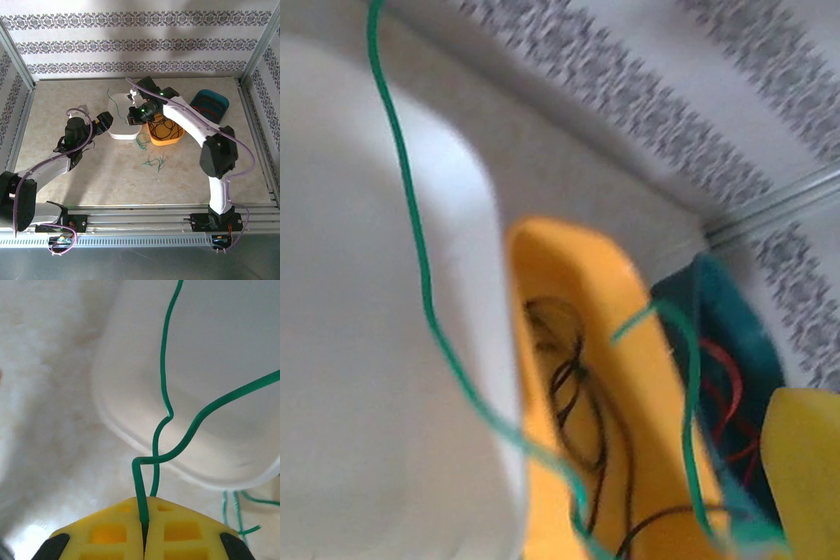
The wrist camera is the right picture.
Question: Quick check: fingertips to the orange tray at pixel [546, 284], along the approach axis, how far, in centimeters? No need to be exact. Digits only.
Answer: 31

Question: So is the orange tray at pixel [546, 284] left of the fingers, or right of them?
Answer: right

